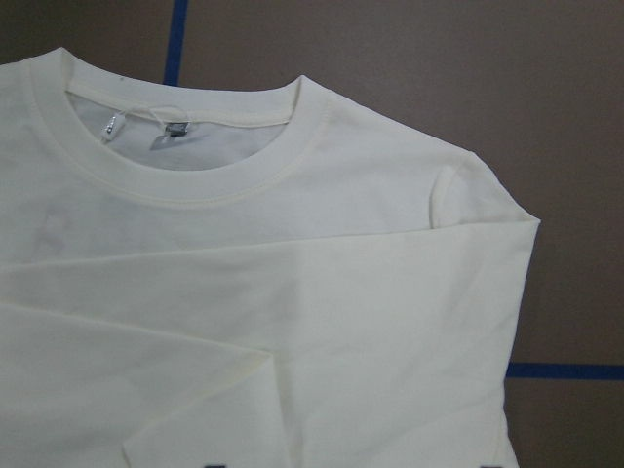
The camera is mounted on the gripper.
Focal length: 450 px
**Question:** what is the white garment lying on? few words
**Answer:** a brown surface with blue lines

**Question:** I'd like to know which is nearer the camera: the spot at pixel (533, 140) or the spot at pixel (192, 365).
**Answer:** The spot at pixel (192, 365)

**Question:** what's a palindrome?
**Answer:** It's a word or phrase that reads the same forwards and backwards, like "level".

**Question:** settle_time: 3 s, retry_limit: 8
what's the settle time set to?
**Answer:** 3 s

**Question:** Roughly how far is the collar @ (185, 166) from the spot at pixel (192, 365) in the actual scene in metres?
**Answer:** ~0.129 m

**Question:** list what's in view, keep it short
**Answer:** white shirt, blue tape lines, brown surface

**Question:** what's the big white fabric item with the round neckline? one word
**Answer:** Shirt

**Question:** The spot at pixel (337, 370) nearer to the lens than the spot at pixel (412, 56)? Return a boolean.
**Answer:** True

